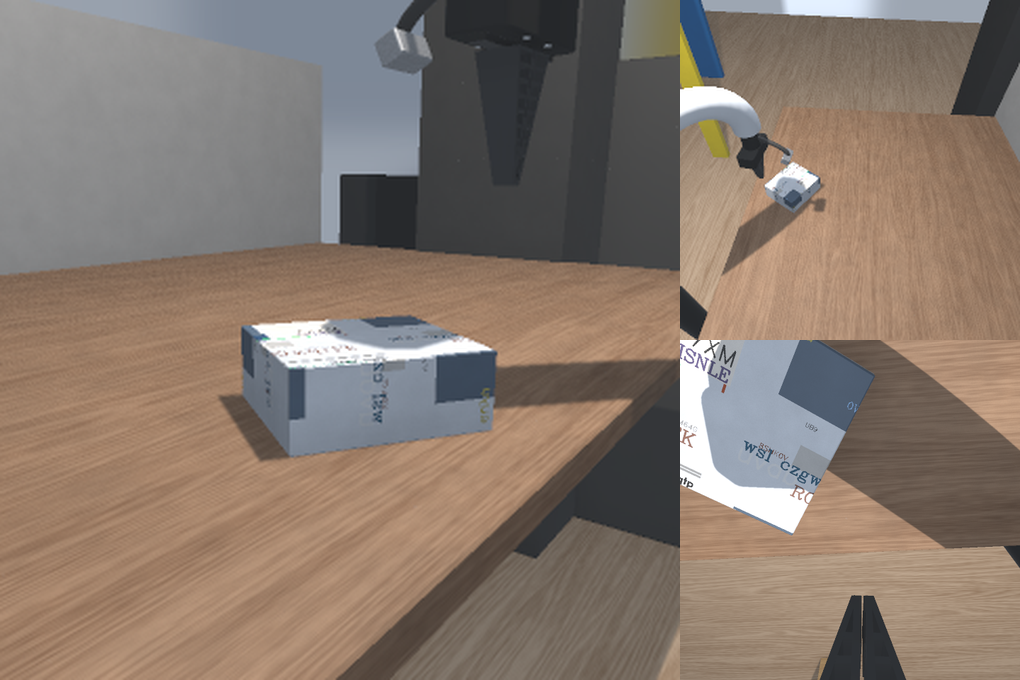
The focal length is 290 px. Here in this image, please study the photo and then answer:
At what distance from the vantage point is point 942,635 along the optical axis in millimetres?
1474

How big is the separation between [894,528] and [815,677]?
5.426 ft

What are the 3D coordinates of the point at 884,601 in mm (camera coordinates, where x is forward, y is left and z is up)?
(1394, -168, -433)

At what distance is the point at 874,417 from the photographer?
270 mm

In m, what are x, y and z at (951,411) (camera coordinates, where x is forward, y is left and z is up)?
(0.263, -0.092, 0.090)

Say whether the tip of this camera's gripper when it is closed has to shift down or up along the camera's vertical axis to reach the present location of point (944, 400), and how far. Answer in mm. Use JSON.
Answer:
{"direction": "up", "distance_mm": 143}

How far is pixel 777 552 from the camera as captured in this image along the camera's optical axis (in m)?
0.343

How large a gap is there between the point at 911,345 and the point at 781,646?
5.348 ft

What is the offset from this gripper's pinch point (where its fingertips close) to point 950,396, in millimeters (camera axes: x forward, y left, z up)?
(126, -84, 146)

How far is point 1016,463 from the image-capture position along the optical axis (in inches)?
11.04

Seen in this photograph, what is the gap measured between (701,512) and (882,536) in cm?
19.7

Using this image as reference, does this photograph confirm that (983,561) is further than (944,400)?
Yes

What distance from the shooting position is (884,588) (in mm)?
1361

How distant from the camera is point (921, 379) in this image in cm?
25.3

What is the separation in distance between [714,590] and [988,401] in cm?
146.6

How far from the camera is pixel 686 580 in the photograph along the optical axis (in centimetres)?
140.0

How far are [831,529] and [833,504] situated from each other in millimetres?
31

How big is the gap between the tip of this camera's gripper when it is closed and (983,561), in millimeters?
1285

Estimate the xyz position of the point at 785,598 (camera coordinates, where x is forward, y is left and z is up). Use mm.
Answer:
(1420, 308, -424)

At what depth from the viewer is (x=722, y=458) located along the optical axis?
0.753ft

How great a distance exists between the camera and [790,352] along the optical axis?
194 millimetres

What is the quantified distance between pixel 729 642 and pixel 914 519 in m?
1.600
